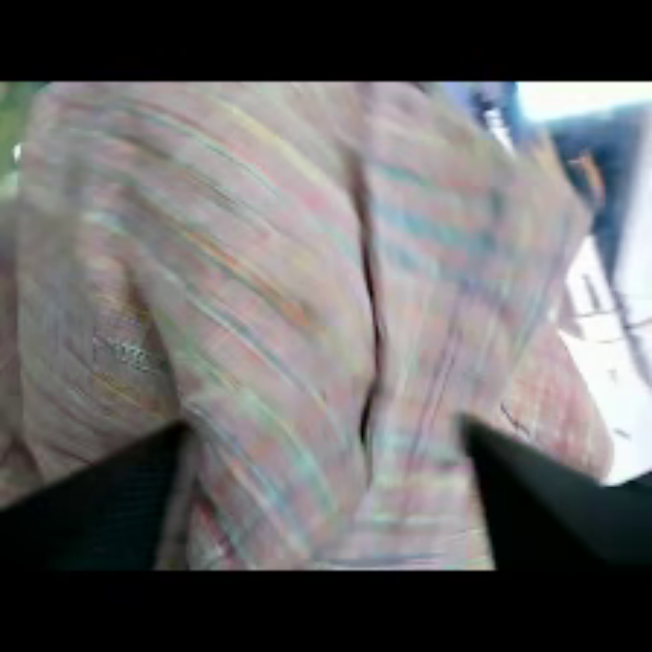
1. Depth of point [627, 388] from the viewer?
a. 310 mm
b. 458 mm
b. 458 mm
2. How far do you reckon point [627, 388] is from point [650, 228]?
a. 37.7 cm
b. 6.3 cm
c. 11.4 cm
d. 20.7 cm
c. 11.4 cm
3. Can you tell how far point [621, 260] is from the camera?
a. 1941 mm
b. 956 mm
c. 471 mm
c. 471 mm
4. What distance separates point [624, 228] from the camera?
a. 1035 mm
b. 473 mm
b. 473 mm
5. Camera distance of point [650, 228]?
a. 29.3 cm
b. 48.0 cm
b. 48.0 cm
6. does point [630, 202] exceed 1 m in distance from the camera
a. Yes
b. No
b. No
